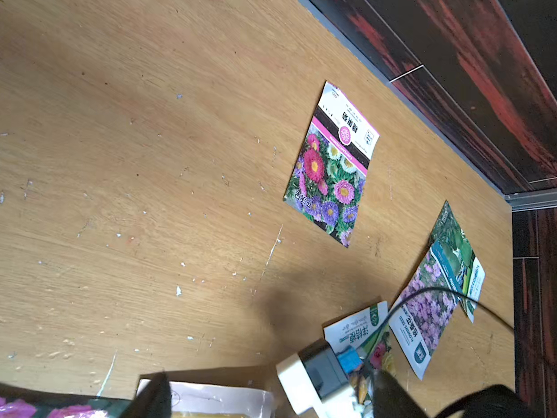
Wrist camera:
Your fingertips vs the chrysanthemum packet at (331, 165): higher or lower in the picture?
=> lower
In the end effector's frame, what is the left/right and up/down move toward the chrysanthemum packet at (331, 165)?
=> right by 84 mm / down by 33 mm
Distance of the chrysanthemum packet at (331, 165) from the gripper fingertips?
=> 320 mm
